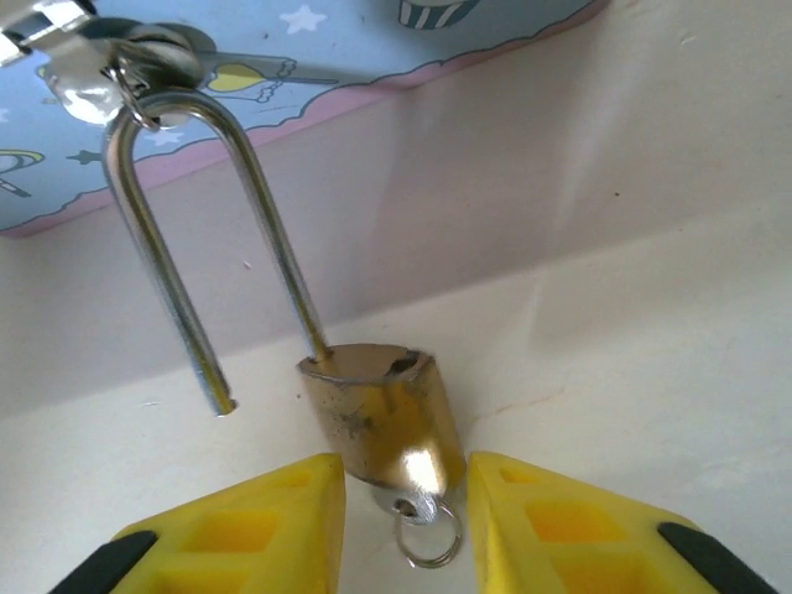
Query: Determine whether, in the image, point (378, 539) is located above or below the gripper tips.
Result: Point (378, 539) appears below the gripper tips in the image.
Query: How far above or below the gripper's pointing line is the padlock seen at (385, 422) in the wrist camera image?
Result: The vertical component of the padlock seen at (385, 422)'s offset from the gripper axis, in the wrist image, is 1.2 cm up.
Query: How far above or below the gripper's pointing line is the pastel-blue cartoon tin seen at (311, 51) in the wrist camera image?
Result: The vertical component of the pastel-blue cartoon tin seen at (311, 51)'s offset from the gripper axis, in the wrist image, is 7.4 cm up.
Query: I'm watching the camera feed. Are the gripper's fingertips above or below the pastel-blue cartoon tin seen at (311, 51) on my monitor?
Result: In the frame, the gripper's fingertips are below the pastel-blue cartoon tin seen at (311, 51).
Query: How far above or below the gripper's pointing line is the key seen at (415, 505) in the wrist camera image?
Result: The vertical component of the key seen at (415, 505)'s offset from the gripper axis, in the wrist image, is 1.0 cm down.
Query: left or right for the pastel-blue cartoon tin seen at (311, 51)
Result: To reach the pastel-blue cartoon tin seen at (311, 51), the hand has to go left.
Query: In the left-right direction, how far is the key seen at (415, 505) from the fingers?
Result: I need to move sideways to line up with the key seen at (415, 505), and the move is 0.2 cm to the right.
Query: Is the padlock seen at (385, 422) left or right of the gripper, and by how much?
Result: The off-center distance of the padlock seen at (385, 422) from the gripper centerline is 0.4 cm to the left.
